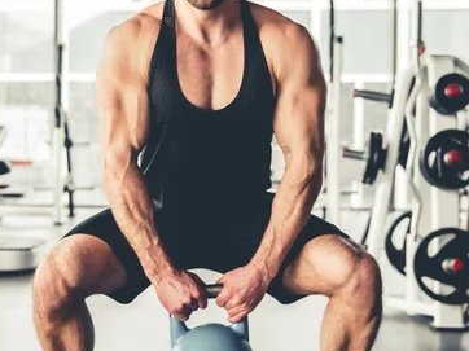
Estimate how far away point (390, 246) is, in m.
3.656
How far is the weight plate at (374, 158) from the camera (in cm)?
331.4
